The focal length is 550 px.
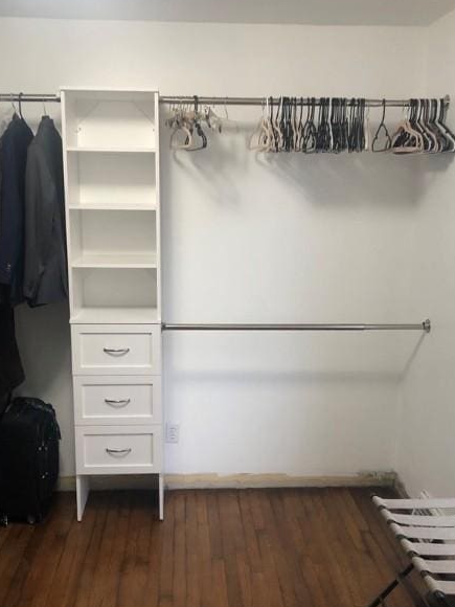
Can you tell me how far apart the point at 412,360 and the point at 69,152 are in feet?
6.60

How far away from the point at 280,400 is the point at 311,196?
3.65 feet

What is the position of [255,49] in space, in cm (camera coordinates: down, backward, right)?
(-124, -272, 14)

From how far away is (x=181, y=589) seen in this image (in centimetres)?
227

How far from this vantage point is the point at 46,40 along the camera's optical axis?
8.65ft

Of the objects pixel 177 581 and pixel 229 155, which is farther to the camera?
pixel 229 155

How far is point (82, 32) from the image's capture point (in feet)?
8.68

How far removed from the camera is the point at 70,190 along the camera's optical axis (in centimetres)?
250

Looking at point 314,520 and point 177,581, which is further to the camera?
point 314,520

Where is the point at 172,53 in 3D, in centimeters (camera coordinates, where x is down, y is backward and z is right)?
(-121, -269, -27)

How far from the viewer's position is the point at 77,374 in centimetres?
258

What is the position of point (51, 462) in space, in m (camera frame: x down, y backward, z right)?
(0.83, -2.82, -0.92)

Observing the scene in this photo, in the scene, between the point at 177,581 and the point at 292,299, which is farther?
the point at 292,299

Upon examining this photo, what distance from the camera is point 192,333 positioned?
9.61ft

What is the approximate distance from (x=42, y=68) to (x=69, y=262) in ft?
3.16

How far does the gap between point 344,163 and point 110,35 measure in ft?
4.29

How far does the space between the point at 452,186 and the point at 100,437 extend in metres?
2.02

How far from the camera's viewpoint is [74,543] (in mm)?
2549

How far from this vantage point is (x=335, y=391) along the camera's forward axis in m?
3.06

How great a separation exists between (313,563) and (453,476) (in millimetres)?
735

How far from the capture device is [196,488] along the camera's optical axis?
307cm
